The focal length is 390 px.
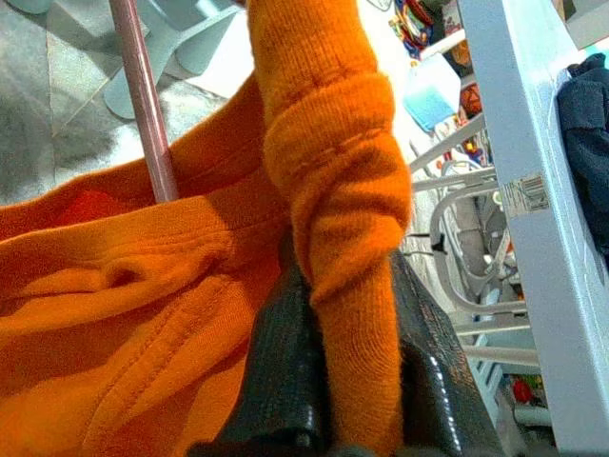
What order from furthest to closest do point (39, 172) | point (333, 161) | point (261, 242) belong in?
point (39, 172), point (261, 242), point (333, 161)

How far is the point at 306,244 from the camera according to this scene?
0.064 m

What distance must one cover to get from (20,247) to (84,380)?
0.144ft

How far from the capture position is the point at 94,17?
0.912m

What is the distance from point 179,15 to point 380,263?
2.652 feet

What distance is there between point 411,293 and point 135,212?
0.074m

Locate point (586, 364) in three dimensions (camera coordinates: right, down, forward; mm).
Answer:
(236, 116, 323)

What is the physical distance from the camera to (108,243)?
4.12 inches

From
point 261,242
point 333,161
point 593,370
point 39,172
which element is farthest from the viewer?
point 39,172

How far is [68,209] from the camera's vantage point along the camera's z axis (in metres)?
0.126

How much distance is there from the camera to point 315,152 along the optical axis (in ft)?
0.201

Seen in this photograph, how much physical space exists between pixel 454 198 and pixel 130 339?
895 millimetres

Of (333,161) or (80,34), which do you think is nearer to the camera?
(333,161)

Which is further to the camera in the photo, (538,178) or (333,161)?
(538,178)

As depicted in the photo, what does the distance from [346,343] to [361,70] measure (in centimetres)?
4.2

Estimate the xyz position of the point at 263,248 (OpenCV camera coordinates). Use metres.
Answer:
(-0.011, 0.006, 0.100)

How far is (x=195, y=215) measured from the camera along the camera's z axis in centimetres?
10.0

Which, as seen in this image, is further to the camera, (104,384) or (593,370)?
(593,370)

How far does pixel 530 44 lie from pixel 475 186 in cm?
50.6

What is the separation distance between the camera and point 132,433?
0.334 feet

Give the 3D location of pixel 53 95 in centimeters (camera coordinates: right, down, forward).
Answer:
(-52.8, -27.3, 81.4)

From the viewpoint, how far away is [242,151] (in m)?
0.100

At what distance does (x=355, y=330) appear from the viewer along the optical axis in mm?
57
